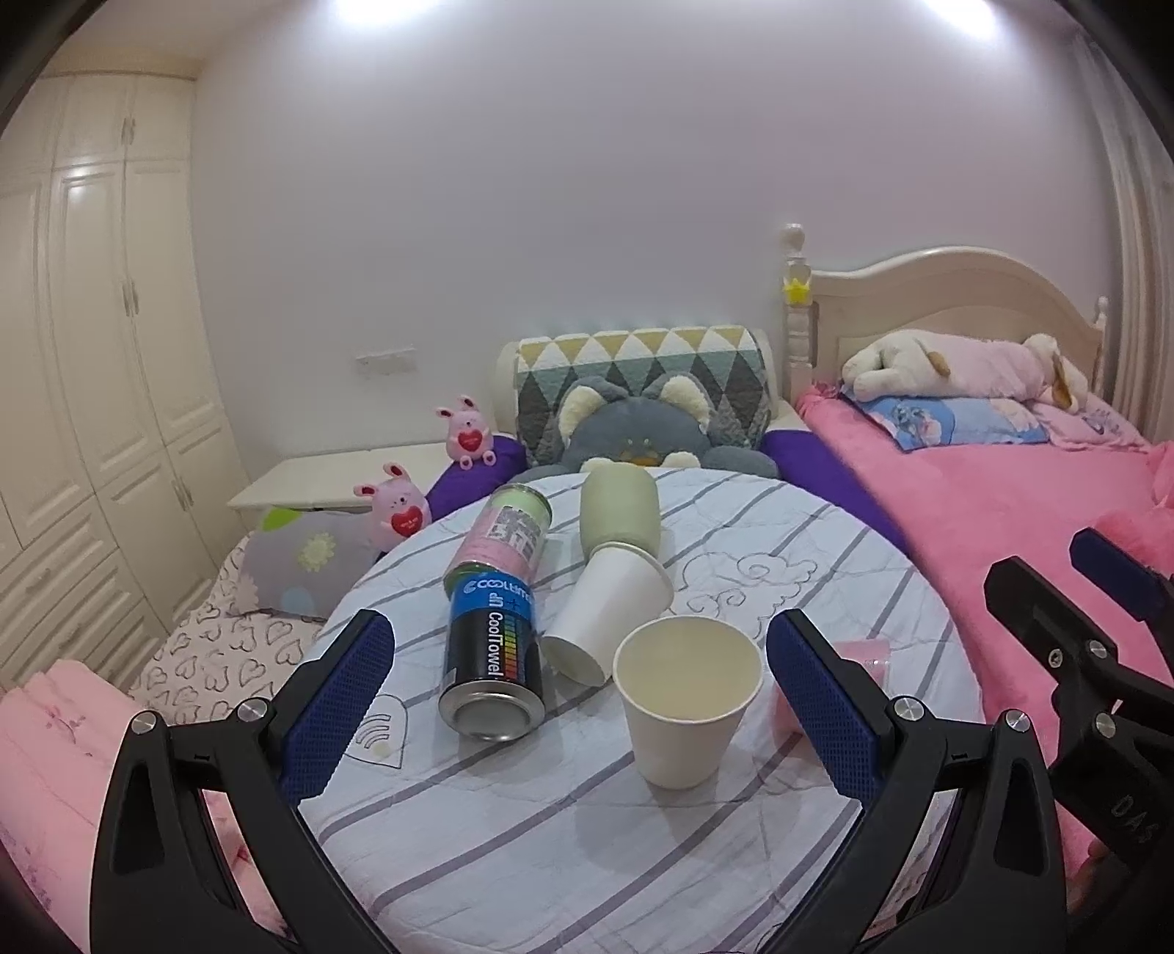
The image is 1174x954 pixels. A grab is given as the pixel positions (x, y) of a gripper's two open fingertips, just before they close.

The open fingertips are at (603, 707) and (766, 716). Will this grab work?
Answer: Yes

